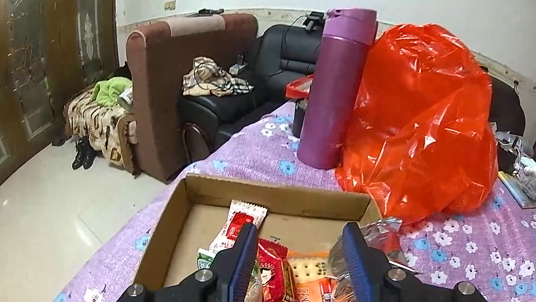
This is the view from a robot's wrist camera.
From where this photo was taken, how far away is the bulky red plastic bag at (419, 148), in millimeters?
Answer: about 229mm
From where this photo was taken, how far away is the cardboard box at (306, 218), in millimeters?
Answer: about 258mm
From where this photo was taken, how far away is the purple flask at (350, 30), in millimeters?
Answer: about 249mm
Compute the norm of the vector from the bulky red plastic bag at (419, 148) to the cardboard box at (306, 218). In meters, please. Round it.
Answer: about 0.14m
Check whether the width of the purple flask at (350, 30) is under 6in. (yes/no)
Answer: yes
